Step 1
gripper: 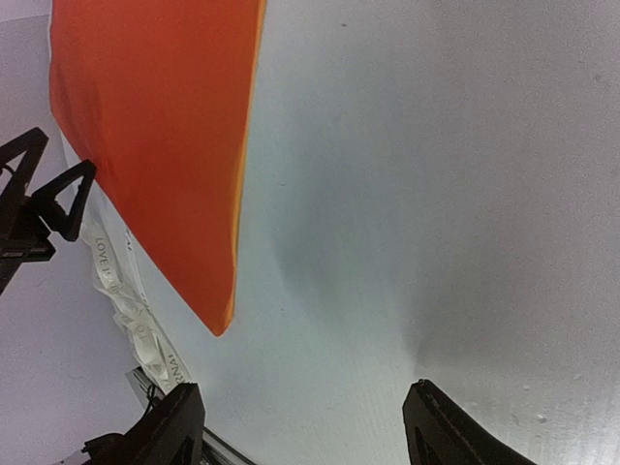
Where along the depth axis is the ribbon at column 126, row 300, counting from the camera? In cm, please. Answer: Roughly 33.8 centimetres.
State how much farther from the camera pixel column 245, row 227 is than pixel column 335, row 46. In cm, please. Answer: Close to 5.8 centimetres.
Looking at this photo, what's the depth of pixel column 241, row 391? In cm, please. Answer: The camera is 21.8 centimetres from pixel column 241, row 391.
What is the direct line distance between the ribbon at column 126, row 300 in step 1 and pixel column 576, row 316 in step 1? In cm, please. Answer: Around 38.9 centimetres, point to point.
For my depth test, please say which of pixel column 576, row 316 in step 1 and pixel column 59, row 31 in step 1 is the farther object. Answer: That's pixel column 59, row 31 in step 1.
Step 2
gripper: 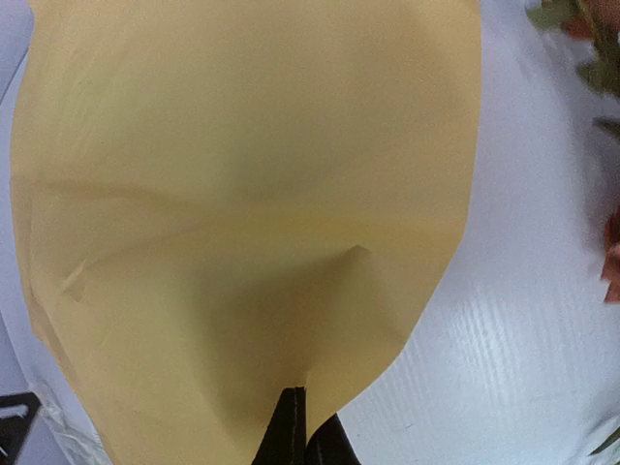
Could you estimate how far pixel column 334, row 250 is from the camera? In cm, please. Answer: Looks like 18.0 centimetres.
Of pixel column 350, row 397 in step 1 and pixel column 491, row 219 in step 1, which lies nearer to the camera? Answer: It's pixel column 491, row 219 in step 1.
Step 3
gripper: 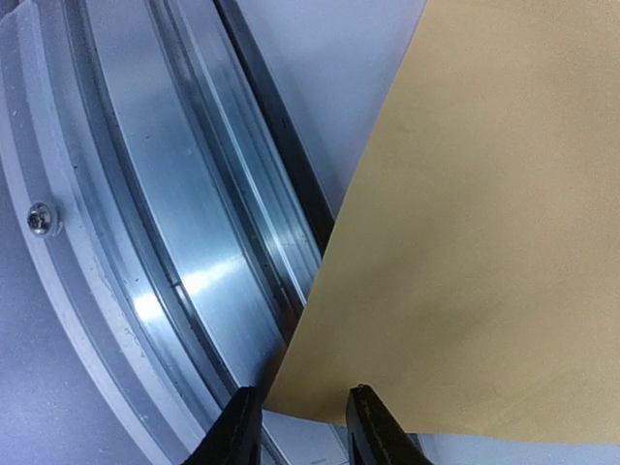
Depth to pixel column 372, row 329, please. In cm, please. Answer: Roughly 10.4 centimetres from the viewpoint.
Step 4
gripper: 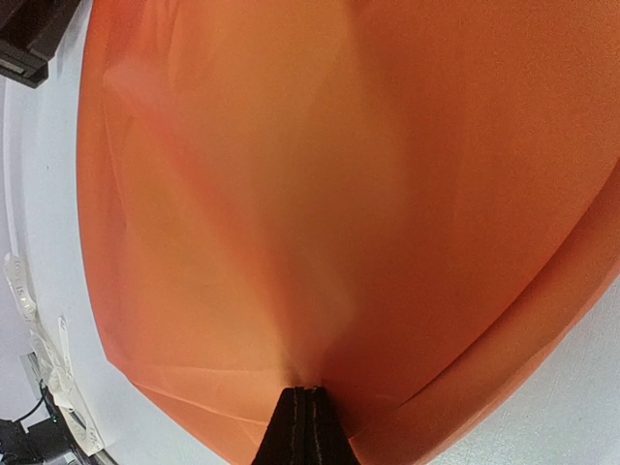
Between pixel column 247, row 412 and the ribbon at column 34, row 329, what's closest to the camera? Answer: Pixel column 247, row 412 is nearer.
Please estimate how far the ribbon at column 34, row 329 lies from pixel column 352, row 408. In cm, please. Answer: About 48.1 centimetres, straight-line.
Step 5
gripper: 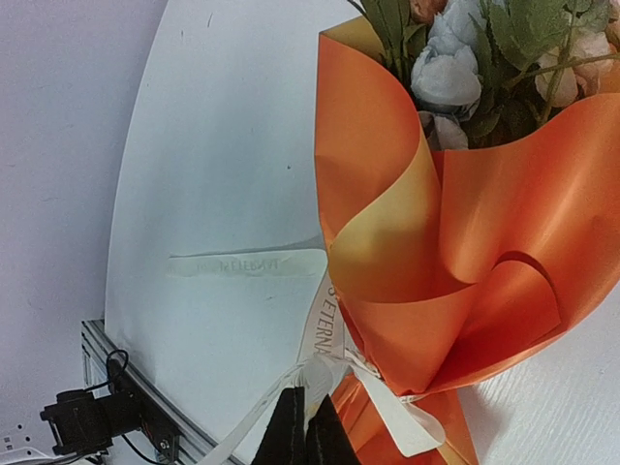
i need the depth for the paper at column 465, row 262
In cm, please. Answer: About 11.6 centimetres from the camera.
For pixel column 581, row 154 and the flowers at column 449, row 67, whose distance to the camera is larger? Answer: The flowers at column 449, row 67, by depth.
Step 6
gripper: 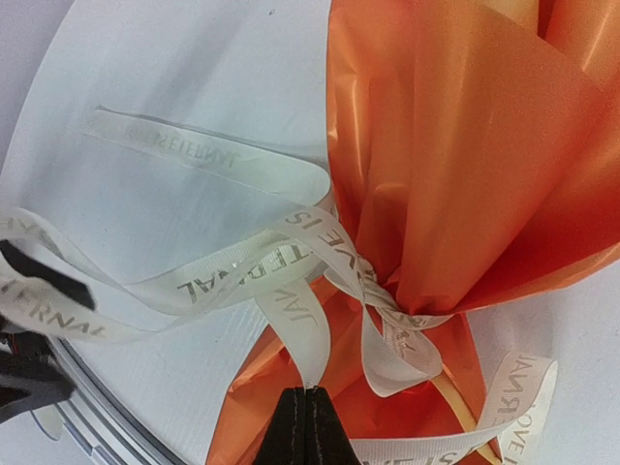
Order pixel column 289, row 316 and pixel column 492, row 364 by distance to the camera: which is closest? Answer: The closer one is pixel column 289, row 316.
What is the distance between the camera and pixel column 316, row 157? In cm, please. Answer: 18.4 centimetres or so.
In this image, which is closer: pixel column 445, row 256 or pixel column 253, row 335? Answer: Pixel column 445, row 256 sits closer.
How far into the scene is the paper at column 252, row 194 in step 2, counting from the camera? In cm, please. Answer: Its depth is about 19.7 centimetres.
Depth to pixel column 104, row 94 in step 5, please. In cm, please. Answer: It's roughly 43.5 centimetres from the lens.
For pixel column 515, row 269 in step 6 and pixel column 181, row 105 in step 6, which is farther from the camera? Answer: Pixel column 181, row 105 in step 6 is the more distant one.
